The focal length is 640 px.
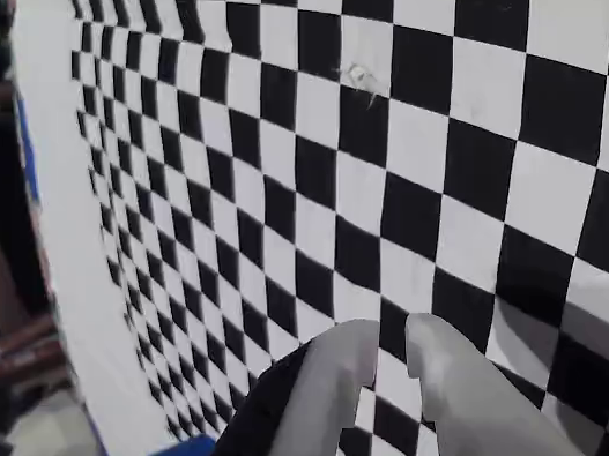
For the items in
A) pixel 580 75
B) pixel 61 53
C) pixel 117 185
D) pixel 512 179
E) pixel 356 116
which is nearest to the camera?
pixel 580 75

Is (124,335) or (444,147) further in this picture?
(124,335)

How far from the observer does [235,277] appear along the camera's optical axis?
0.860ft

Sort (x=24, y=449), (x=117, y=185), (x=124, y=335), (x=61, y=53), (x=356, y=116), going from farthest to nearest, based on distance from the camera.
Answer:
(x=24, y=449)
(x=124, y=335)
(x=61, y=53)
(x=117, y=185)
(x=356, y=116)

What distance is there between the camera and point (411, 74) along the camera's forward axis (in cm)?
15.1

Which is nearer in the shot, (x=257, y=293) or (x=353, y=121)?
(x=353, y=121)

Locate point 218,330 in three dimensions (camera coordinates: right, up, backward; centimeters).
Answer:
(-4.1, -4.8, -29.5)

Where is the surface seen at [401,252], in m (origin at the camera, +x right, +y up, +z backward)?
(0.027, -0.007, -0.173)

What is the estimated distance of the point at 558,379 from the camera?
14.0 centimetres

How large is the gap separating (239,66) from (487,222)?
4.27 inches

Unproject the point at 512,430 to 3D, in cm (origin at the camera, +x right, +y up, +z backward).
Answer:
(2.7, -2.7, -7.7)

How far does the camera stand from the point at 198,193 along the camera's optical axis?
0.268 m

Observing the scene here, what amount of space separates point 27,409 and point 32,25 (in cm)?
110.1

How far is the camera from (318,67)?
179 mm

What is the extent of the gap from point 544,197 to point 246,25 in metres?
0.119

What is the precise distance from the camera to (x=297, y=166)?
20.1cm

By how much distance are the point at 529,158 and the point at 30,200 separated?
0.578 metres

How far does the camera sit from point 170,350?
366mm

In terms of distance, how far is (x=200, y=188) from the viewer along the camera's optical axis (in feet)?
0.866

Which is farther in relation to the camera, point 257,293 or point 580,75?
point 257,293

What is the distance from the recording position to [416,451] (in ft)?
0.651

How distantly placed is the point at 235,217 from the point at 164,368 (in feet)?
0.592
